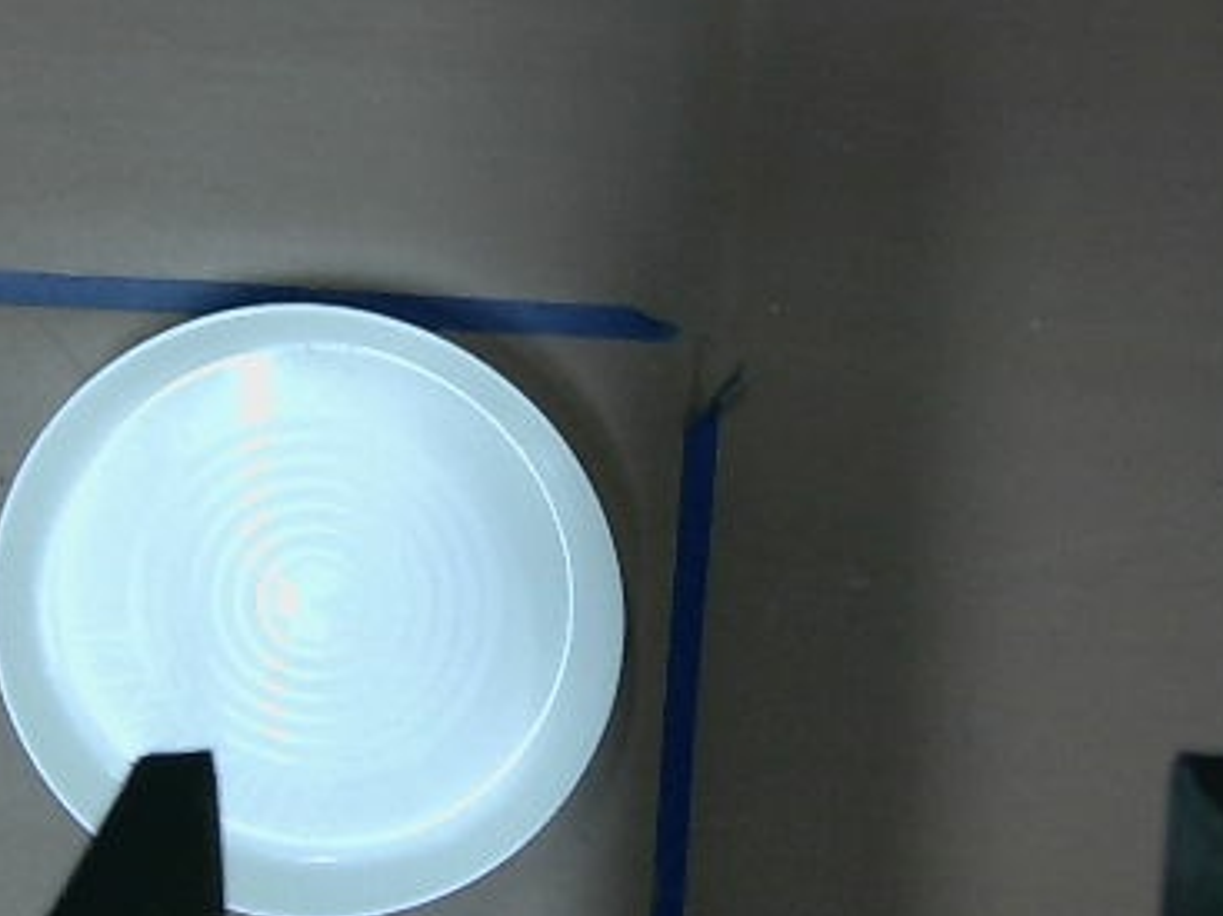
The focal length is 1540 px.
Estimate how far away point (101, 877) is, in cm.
12.0
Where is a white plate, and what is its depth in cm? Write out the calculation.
Position in the image: (304, 547)
Opposite edges: (30, 452), (587, 761)
Size in the image = √((587 - 30)² + (761 - 452)²) = 637 px
Real size ≈ 18.8 cm
Depth = focal length × real size / size in the image = 1540 × 18.8 / 637 = 45.5 cm
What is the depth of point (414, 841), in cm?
46.8
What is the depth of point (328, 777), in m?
0.468
